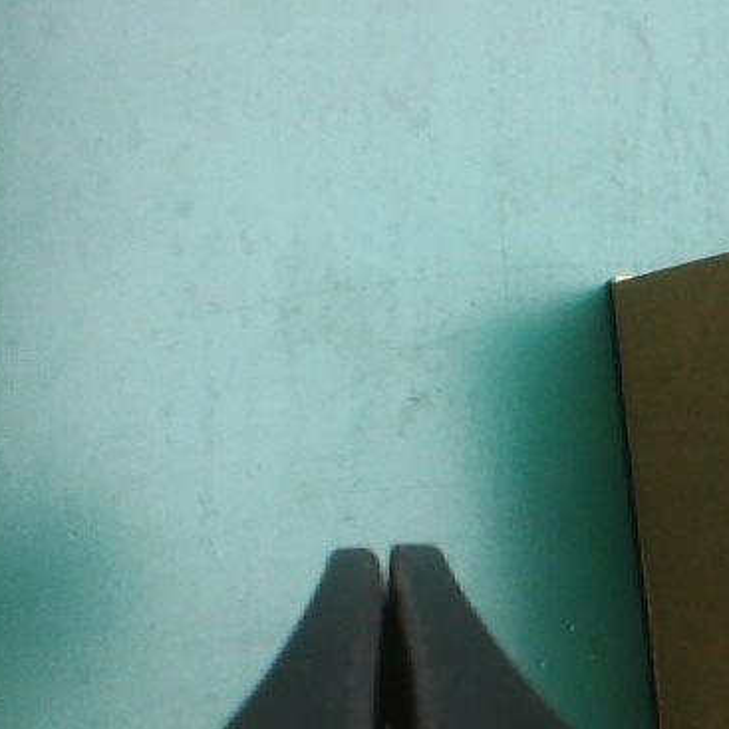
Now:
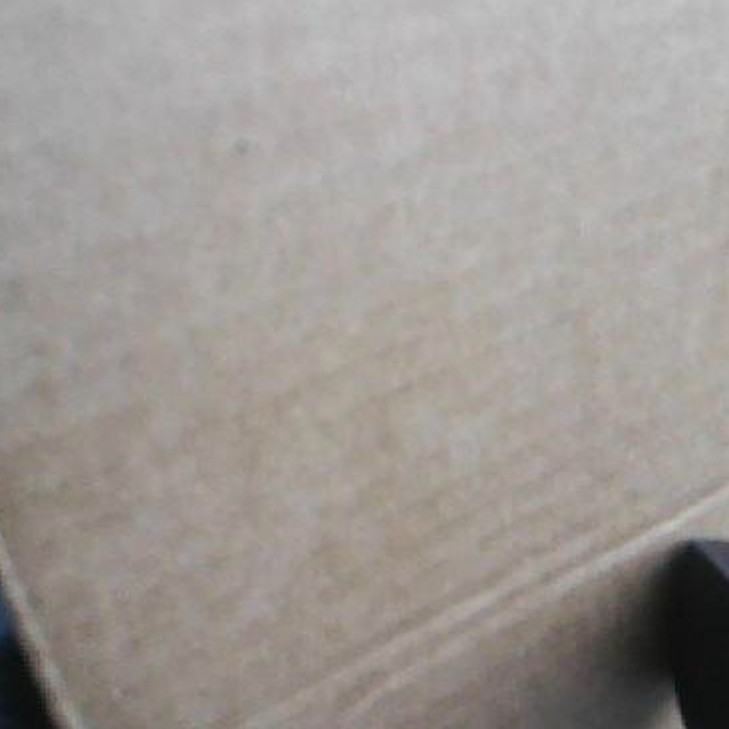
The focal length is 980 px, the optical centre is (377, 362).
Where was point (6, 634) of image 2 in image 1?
on the gripper
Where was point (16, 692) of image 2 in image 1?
on the gripper
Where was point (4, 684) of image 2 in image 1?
on the gripper
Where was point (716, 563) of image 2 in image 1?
on the gripper
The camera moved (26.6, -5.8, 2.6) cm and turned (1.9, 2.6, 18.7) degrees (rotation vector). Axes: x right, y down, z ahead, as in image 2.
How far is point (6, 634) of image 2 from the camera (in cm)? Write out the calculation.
Same point in image 1: it moves with the camera, so can't triangulate
Depth by eye ≈ 9.6 cm
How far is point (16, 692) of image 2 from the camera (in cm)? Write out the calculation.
Same point in image 1: it moves with the camera, so can't triangulate
Depth by eye ≈ 9.5 cm
